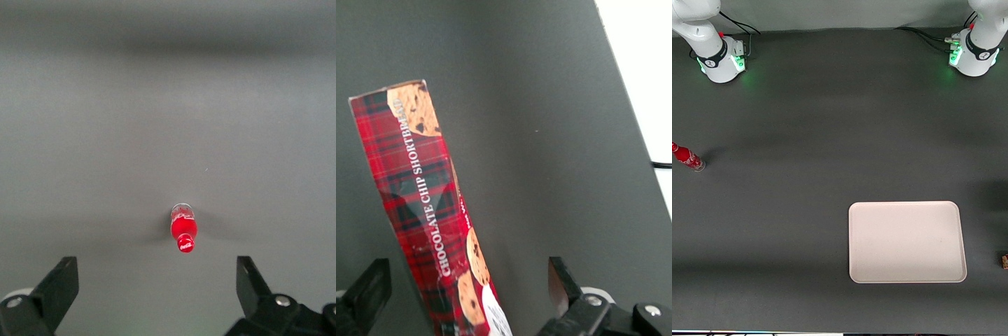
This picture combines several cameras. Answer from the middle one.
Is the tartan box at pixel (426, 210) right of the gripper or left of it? left
